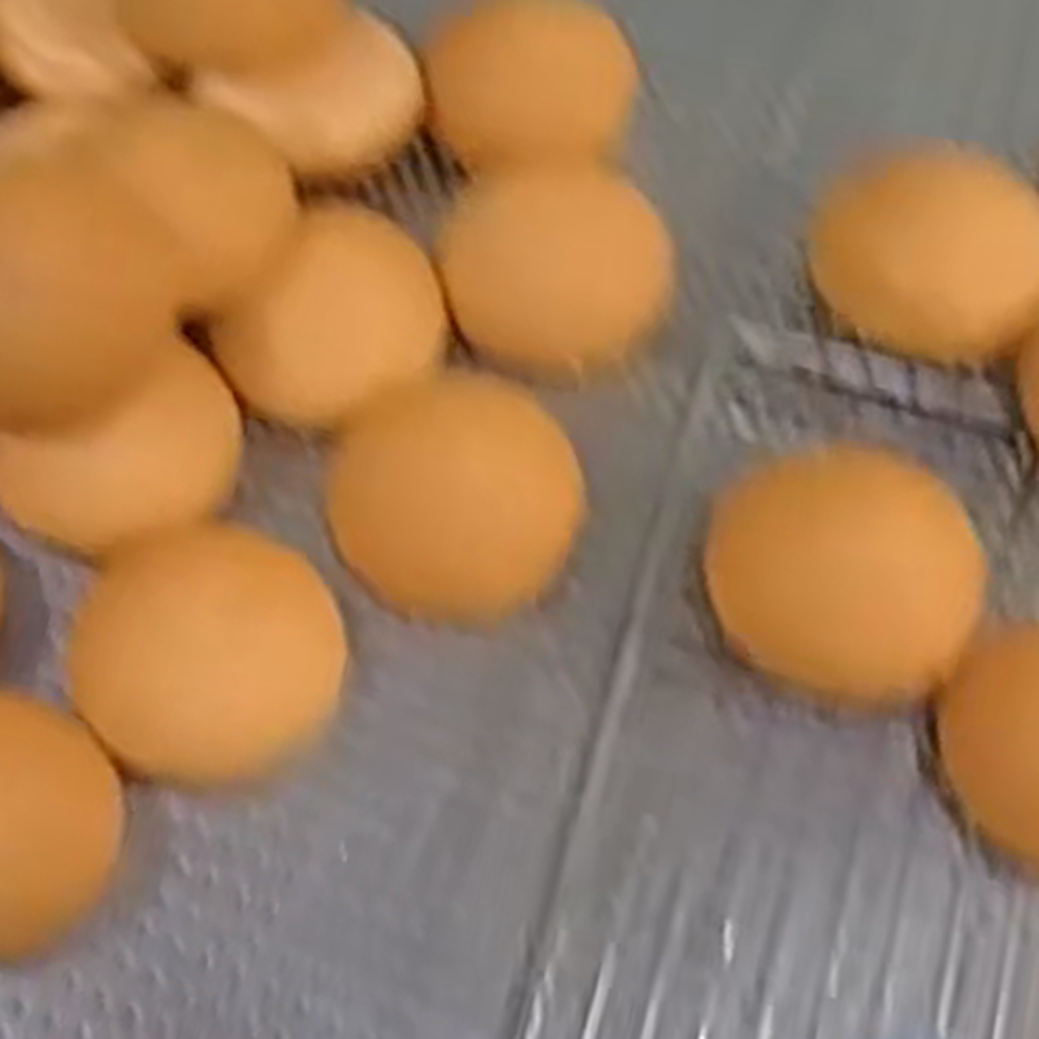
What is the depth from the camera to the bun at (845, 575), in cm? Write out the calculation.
Edge pixels: (702, 575), (988, 575)
Physical size across the view ≈ 11.0 cm
Size in the image = 988 − 702 = 286 px
Focal length ≈ 1630 px
Depth = focal length × physical size / size in the image = 1630 × 11.0 / 286 = 62.7 cm
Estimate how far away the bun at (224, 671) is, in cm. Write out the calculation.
Edge pixels: (66, 655), (349, 654)
Physical size across the view ≈ 11.1 cm
Size in the image = √((349 − 66)² + (655 − 654)²) = 283 px
Depth = focal length × physical size / size in the image = 1630 × 11.1 / 283 = 63.9 cm
